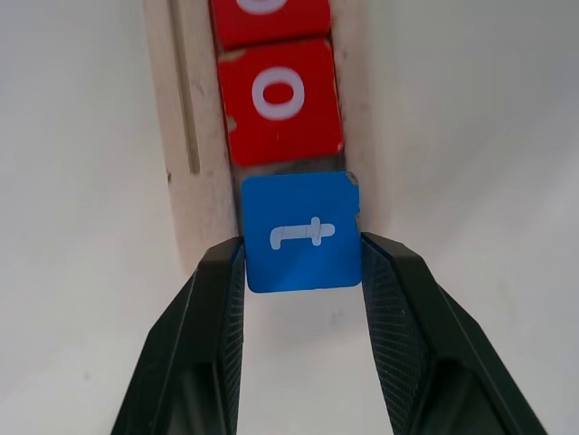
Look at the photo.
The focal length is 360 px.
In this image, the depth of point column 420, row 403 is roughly 6.1 centimeters.
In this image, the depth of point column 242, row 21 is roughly 10.3 centimeters.
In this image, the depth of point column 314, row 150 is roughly 10.7 centimeters.
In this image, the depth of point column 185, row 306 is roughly 6.7 centimeters.
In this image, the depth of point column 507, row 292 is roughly 11.9 centimeters.
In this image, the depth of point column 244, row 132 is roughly 10.6 centimeters.
